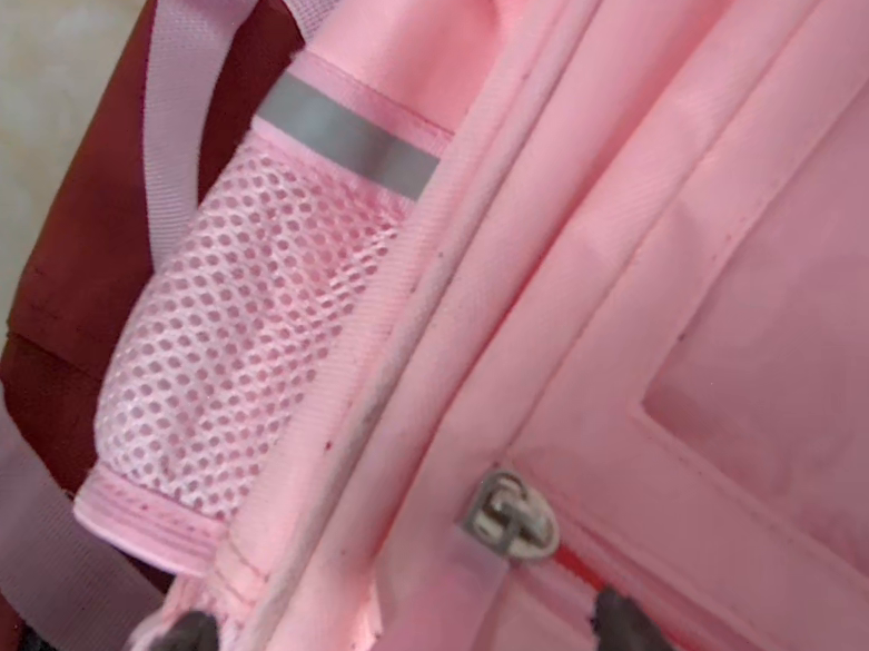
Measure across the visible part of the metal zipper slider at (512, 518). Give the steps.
Actual size ~ 1.5 cm
Opposite edges: (476, 493), (556, 550)
Apparent size = sqrt((556 - 476)**2 + (550 - 493)**2) = 98 px
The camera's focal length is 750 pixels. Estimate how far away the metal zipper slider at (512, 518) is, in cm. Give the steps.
Depth = focal length * actual size / apparent size = 750 * 1.5 / 98 = 11.5 cm
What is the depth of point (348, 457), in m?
0.12
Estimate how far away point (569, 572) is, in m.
0.12
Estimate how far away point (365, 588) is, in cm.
12.5
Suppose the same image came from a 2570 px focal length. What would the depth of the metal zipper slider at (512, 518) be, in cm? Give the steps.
Depth = focal length * actual size / apparent size = 2570 * 1.5 / 98 = 39.3 cm
